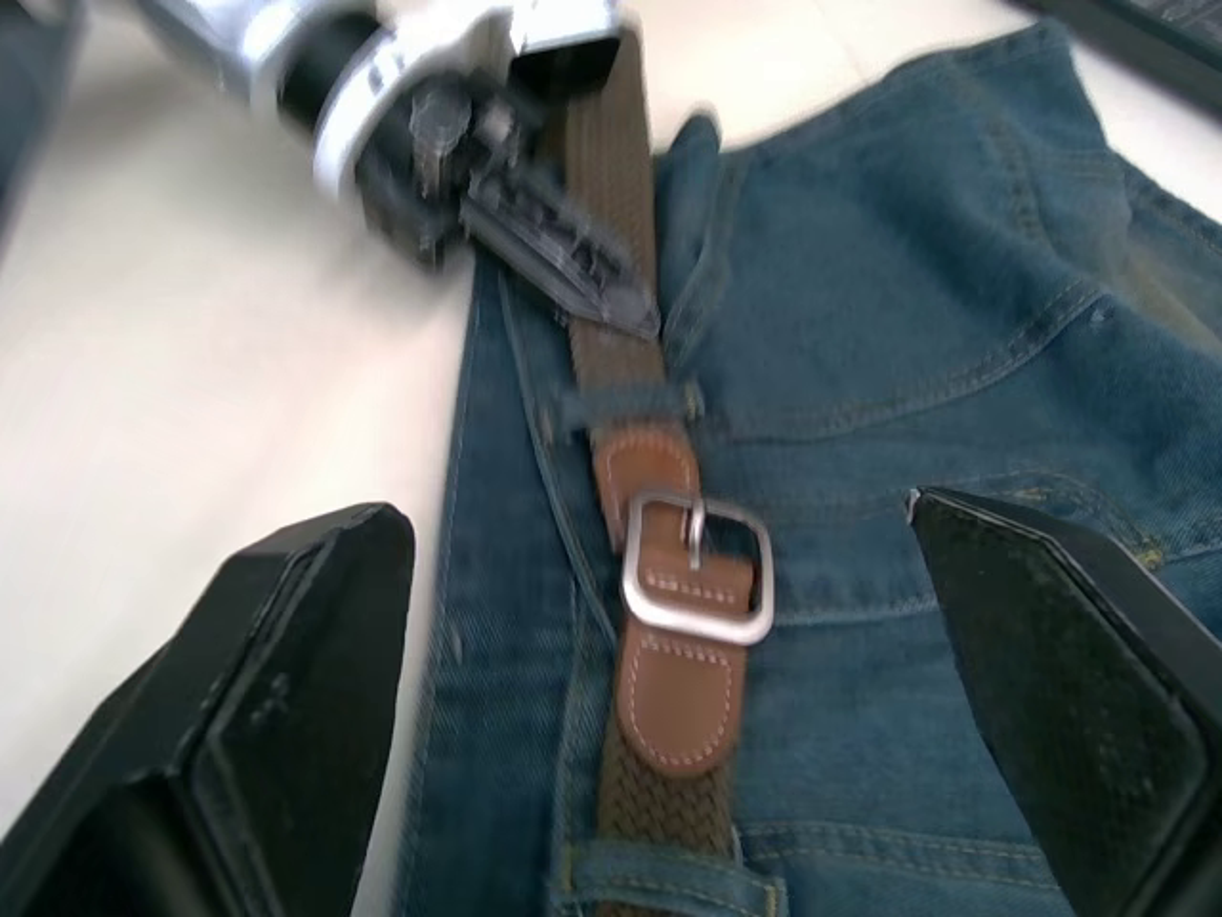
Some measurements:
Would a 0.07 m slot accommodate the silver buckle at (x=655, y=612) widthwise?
Yes.
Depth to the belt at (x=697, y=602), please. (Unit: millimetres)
195 mm.
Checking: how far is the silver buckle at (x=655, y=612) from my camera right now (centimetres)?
18.9 cm.
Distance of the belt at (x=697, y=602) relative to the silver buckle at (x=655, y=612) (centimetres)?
1.3 cm.
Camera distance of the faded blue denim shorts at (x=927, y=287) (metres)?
0.291 m.
